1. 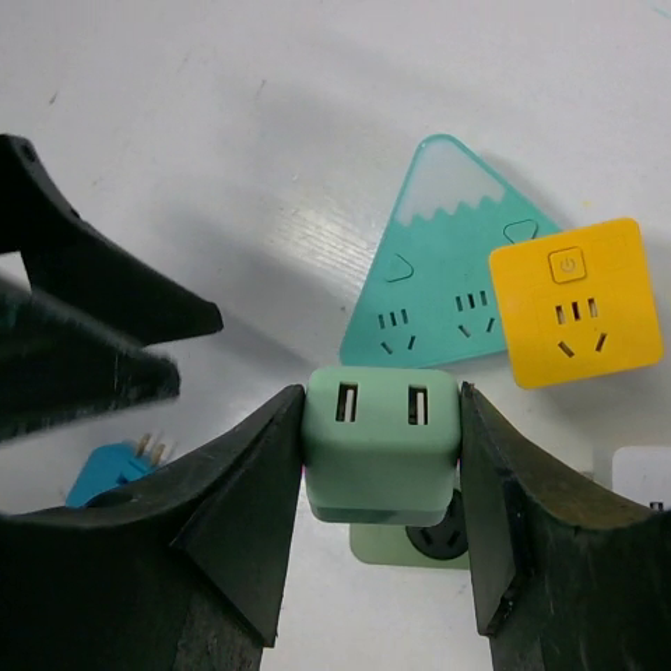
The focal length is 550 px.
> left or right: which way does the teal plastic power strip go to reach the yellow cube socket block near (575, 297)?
right
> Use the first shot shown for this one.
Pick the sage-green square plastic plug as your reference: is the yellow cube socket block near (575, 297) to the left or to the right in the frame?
right
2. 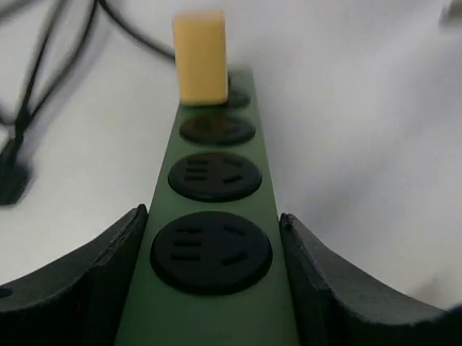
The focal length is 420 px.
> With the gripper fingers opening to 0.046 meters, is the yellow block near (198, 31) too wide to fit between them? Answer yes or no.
no
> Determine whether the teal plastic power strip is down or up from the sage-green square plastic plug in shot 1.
up
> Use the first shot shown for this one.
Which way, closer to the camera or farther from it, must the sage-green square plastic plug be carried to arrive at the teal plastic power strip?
farther
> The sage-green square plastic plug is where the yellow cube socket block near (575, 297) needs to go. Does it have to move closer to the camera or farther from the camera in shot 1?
closer
